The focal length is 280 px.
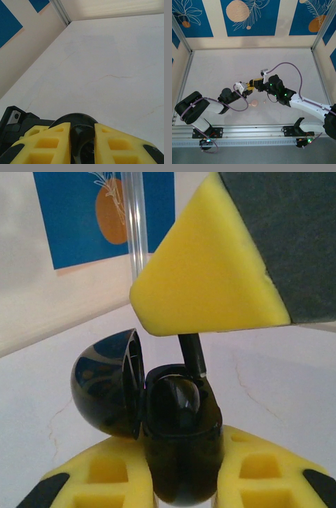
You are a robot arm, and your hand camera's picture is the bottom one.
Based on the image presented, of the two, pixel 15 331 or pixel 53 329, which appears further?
pixel 53 329

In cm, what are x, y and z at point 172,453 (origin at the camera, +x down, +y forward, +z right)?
(2.5, 6.2, 0.1)

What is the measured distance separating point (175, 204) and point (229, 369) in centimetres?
48.9

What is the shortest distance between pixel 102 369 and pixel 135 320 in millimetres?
610

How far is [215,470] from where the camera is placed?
66mm

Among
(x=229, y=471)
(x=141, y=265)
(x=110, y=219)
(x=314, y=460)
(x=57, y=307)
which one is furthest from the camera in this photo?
(x=141, y=265)

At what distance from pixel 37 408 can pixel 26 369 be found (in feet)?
0.402

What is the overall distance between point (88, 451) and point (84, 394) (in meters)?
0.018

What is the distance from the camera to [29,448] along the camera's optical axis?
31.7 cm

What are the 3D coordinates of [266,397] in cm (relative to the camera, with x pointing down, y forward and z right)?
(8.0, 37.5, 13.7)

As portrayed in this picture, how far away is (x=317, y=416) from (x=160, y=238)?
62.0 cm

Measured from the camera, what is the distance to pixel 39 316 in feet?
2.000

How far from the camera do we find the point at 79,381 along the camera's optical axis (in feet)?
0.217

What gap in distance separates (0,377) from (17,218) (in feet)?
0.999

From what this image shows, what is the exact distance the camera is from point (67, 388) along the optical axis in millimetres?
422

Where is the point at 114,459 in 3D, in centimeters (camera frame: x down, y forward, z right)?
(3.0, 6.9, -1.3)

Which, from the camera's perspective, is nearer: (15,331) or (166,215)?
(15,331)

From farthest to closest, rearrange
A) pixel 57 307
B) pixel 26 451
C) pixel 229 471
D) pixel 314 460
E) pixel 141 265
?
pixel 141 265
pixel 57 307
pixel 26 451
pixel 314 460
pixel 229 471

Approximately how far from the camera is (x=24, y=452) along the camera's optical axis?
31.2cm

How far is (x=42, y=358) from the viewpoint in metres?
0.512

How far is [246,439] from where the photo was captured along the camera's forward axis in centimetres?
7.4

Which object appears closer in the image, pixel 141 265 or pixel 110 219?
pixel 110 219

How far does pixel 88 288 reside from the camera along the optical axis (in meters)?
0.710
